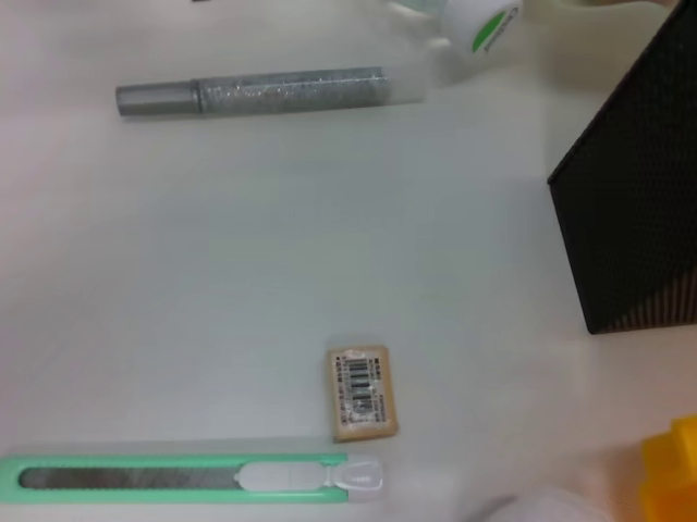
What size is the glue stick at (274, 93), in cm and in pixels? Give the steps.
Real size ≈ 13.3 cm
Endpoints: (118, 103), (425, 84)
Size in the image = √((425 − 118)² + (103 − 84)²) = 308 px
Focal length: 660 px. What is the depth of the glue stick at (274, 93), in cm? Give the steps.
Depth = focal length × real size / size in the image = 660 × 13.3 / 308 = 28.5 cm
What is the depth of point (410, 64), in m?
0.306
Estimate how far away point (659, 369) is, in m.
0.262
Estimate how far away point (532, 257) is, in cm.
27.5
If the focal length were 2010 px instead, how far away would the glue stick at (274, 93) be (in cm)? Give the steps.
Depth = focal length × real size / size in the image = 2010 × 13.3 / 308 = 86.8 cm
